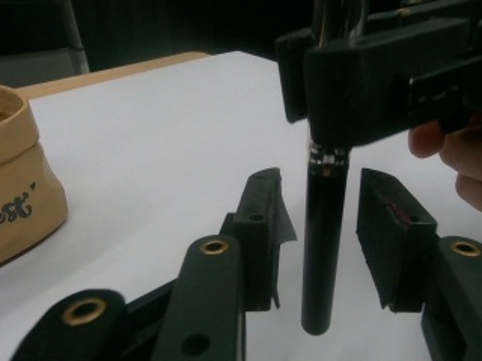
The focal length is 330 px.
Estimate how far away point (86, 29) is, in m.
1.595
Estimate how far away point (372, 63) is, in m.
0.068
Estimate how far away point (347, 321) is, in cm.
17.2
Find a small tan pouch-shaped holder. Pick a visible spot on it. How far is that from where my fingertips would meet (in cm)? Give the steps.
Where the fingertips would meet: at (316, 202), depth ≈ 11.4 cm
Small tan pouch-shaped holder: at (18, 208), depth ≈ 16.8 cm
Forward = object depth - fingertip depth = 16.8 - 11.4 = 5.4 cm
Right of the fingertips ≈ -15.0 cm
Down from the fingertips ≈ 0.7 cm
Straight-line distance = √(forward² + right² + down²) = √(5.4² + (-15.0)² + 0.7²) = 16.0 cm
